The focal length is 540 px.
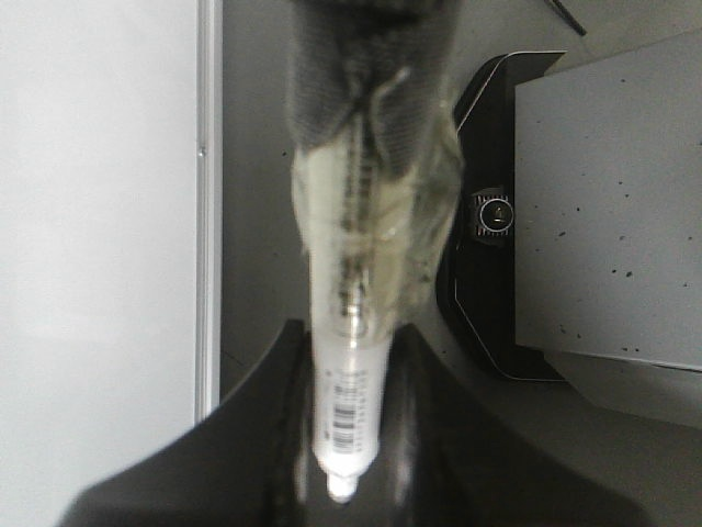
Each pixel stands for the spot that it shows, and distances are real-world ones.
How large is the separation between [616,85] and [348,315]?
62.7 cm

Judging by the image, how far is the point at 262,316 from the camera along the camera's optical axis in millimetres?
988

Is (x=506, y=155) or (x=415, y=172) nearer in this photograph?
(x=415, y=172)

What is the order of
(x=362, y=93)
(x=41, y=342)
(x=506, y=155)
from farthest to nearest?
(x=506, y=155), (x=41, y=342), (x=362, y=93)

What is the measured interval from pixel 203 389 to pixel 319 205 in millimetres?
273

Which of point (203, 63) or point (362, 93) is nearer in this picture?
point (362, 93)

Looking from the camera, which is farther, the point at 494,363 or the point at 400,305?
the point at 494,363

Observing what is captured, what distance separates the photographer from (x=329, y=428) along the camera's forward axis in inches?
3.92

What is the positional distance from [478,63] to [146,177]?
2.747 feet

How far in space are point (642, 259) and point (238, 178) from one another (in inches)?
26.45

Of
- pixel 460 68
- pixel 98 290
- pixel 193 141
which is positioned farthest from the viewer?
pixel 460 68

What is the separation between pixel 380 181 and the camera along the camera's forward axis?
6.8cm

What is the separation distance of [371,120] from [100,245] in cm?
23.3

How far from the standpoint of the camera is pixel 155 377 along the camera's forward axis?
0.288 metres

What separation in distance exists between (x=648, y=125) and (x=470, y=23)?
0.517 metres

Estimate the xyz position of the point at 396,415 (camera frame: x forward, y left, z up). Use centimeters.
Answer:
(9.6, -0.8, -3.1)

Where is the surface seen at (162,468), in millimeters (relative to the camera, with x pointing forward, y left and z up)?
(61, 21, -26)

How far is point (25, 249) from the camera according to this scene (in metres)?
0.232

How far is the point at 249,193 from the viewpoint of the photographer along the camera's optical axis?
98.3 centimetres

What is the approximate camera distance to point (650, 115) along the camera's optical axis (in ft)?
1.837

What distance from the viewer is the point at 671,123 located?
537 millimetres

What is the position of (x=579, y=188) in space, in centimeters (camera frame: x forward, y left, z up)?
(66.0, -27.8, 6.2)

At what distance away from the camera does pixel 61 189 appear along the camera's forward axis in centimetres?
24.5
